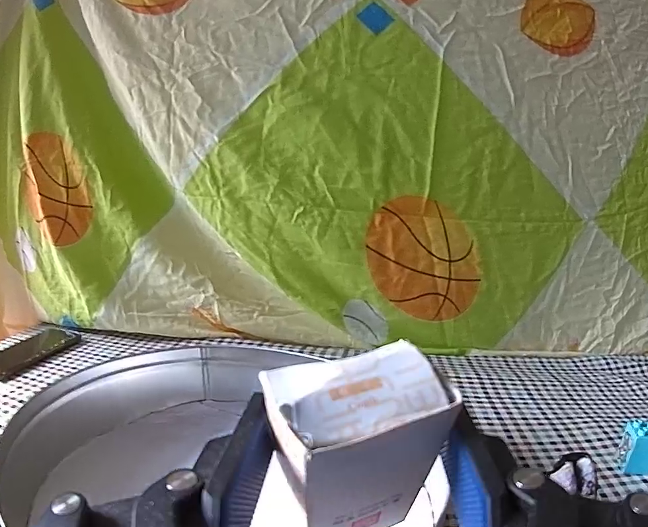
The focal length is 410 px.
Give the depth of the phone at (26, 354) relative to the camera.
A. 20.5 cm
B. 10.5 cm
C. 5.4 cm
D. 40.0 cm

D. 40.0 cm

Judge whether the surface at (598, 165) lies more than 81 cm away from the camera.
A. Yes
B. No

B. No

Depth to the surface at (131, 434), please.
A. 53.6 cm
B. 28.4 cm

B. 28.4 cm

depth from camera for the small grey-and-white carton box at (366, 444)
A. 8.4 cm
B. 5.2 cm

A. 8.4 cm

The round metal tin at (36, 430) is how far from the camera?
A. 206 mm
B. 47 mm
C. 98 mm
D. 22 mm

A. 206 mm

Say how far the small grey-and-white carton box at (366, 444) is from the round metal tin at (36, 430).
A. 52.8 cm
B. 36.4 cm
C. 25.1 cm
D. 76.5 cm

C. 25.1 cm

